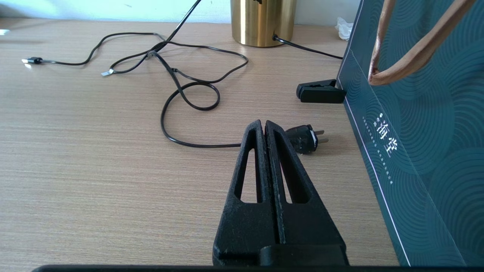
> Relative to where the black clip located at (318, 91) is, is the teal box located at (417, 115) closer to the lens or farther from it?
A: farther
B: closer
B
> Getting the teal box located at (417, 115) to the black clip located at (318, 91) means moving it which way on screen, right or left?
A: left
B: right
A
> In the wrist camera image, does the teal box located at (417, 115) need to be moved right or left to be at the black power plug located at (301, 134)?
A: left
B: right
A
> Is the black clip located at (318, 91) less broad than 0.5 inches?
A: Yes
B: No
B
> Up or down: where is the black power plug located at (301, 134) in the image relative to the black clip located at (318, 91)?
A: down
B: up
A
